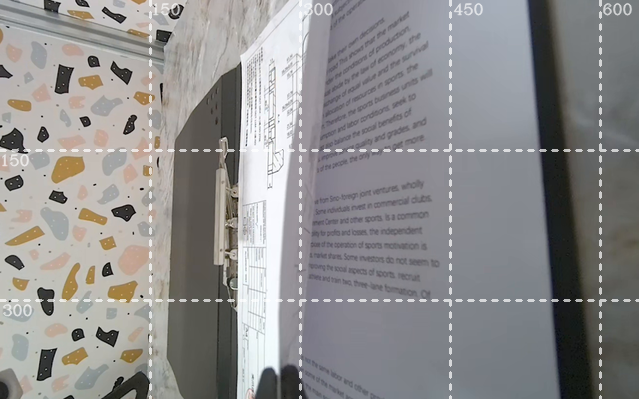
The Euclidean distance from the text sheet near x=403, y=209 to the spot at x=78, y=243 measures 26.8 inches.
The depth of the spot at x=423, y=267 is 5.1 inches.
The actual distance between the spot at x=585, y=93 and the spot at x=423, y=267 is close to 2.6 inches.
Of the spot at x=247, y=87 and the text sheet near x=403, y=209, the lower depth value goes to the text sheet near x=403, y=209.
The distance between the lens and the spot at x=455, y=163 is 4.8 inches.
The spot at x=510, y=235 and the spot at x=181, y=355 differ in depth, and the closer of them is the spot at x=510, y=235.
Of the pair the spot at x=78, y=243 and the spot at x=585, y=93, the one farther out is the spot at x=78, y=243.
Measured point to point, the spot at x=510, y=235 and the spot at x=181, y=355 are 14.9 inches apart.
